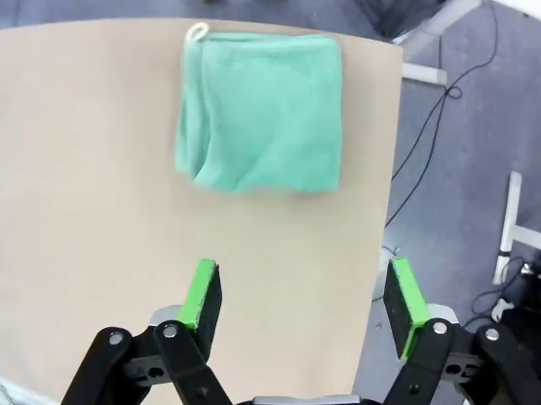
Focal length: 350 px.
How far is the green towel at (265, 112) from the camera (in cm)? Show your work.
Physical size ≈ 17.6 cm
Edge pixels: (180, 110), (341, 115)
Size in the image = √((341 - 180)² + (115 - 110)²) = 161 px
Distance = focal length × physical size / size in the image = 350 × 17.6 / 161 = 38.3 cm
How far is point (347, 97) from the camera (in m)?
0.401
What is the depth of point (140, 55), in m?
0.385
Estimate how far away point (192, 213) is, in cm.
40.3
